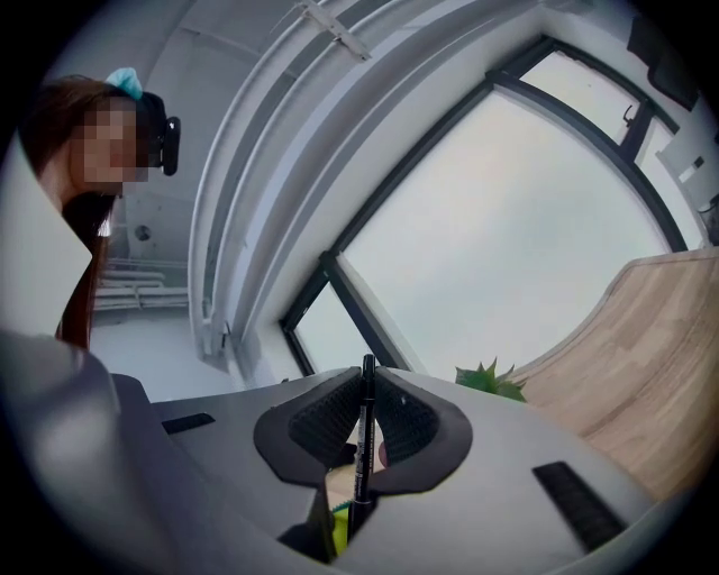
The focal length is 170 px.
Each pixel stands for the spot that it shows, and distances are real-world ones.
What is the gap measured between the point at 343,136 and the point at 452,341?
124.5 cm

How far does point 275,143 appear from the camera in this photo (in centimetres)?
59.7

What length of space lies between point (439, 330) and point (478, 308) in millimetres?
226

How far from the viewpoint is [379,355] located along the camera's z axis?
0.929 meters

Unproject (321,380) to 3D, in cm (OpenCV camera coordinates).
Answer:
(-2.6, 5.3, 8.6)

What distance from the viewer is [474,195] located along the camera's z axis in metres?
0.713

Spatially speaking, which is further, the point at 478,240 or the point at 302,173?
the point at 302,173

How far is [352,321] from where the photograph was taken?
1.126m

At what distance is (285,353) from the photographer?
1.398 m

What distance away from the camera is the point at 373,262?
3.458ft

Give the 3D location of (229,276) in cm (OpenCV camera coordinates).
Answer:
(-99.7, -6.5, 102.6)

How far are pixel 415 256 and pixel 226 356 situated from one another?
2.177 m

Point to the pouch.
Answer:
(336, 528)

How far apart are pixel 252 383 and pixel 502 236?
2452 millimetres

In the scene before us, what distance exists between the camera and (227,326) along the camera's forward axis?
1.534 meters

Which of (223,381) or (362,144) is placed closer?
(362,144)

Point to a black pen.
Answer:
(363, 432)

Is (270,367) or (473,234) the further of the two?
(270,367)

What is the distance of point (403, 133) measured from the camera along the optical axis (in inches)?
27.54
